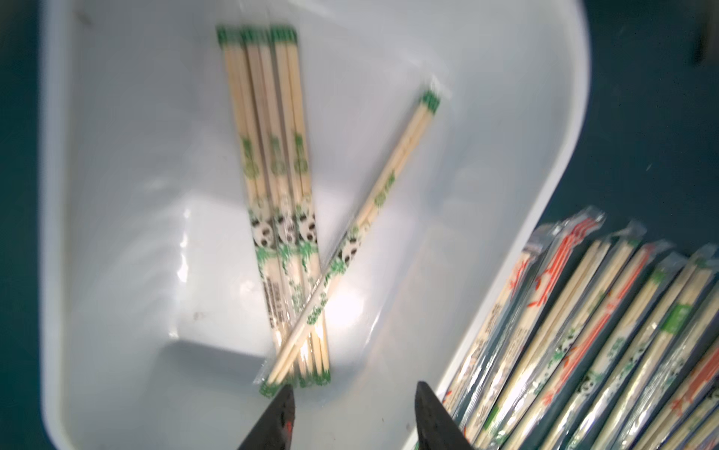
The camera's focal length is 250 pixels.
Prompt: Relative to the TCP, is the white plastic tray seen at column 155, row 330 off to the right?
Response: No

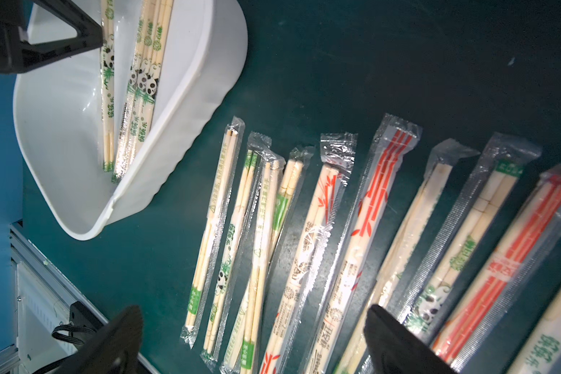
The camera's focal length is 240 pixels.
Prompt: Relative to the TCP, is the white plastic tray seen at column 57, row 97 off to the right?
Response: No

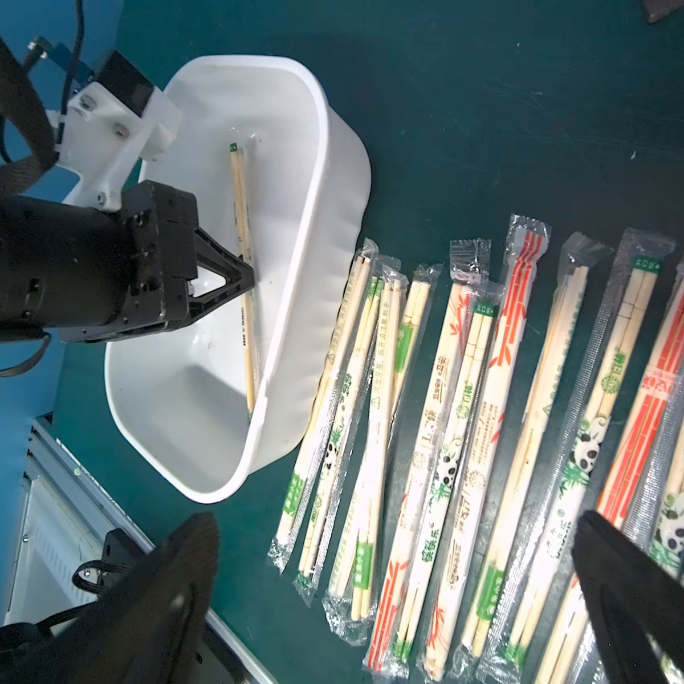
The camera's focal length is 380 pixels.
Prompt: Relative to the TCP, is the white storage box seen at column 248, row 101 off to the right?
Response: No

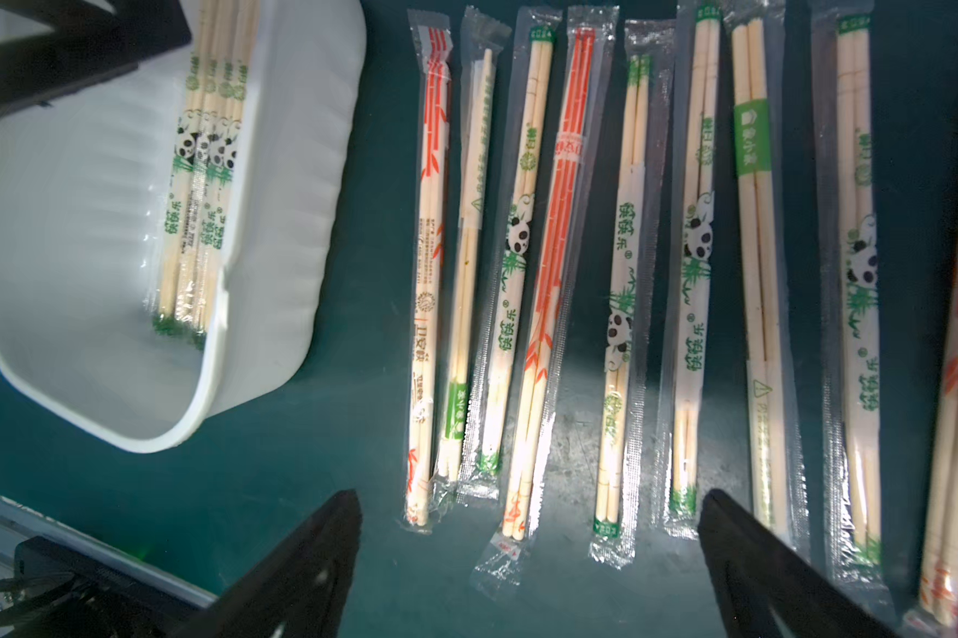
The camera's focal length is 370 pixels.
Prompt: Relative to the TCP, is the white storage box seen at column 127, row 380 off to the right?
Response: No

